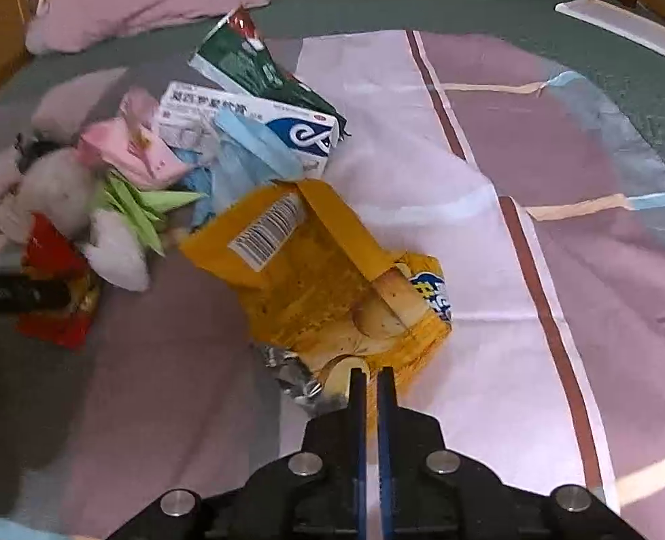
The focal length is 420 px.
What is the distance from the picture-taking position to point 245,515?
0.062m

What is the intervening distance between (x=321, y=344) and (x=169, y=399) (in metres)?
0.093

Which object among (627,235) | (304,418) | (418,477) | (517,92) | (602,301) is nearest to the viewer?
(418,477)

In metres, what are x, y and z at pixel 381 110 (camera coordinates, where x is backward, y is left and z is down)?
(-0.374, -0.044, -0.151)

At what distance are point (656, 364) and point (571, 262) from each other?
8.8 cm

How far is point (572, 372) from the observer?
19.3 centimetres

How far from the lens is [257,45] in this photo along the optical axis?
0.885ft

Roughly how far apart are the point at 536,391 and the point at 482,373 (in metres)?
0.031

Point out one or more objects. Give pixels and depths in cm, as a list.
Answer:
- yellow bag (337, 276): 17.9 cm

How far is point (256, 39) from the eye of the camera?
0.268m

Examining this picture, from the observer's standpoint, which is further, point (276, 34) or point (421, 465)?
point (276, 34)

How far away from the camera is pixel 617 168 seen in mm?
306

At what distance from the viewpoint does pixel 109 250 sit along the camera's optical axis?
0.229 metres

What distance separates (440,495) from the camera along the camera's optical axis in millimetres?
69

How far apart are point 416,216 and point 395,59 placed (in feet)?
0.951

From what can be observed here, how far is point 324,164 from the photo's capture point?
30.4 cm

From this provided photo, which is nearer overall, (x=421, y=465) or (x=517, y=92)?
(x=421, y=465)

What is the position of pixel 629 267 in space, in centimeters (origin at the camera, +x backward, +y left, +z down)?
(-23.3, -20.0, -0.2)
